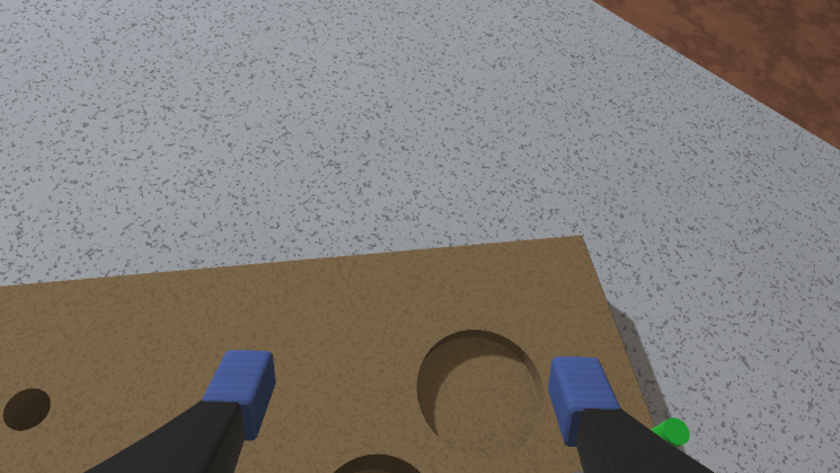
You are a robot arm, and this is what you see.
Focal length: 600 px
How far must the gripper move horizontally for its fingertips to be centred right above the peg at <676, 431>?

Around 0.07 meters

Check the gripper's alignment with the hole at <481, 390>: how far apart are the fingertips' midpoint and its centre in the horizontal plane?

Around 0.03 meters

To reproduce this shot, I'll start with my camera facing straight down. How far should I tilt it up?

Around 34°

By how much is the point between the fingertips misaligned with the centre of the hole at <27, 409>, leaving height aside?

Around 0.10 meters

